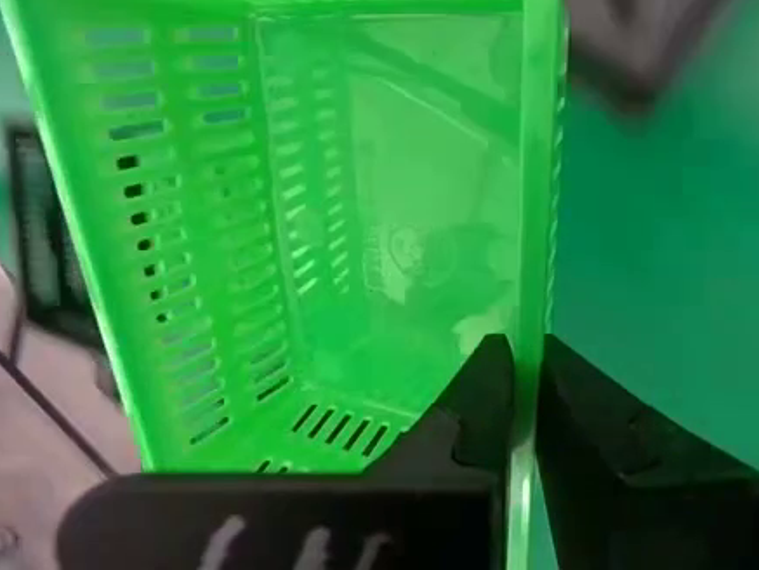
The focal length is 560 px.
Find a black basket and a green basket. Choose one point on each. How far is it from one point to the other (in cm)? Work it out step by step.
Black basket: at (56, 299), depth ~ 42.5 cm
Green basket: at (292, 92), depth ~ 18.1 cm
Difference across the image ~ 26.8 cm
Depth difference = 42.5 - 18.1 = 24.4 cm
Straight-line distance = sqrt(difference across the image**2 + depth difference**2) = sqrt(26.8**2 + 24.4**2) = 36.2 cm
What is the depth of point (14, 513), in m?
2.40
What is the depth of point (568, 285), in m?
0.29
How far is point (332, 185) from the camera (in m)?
0.19
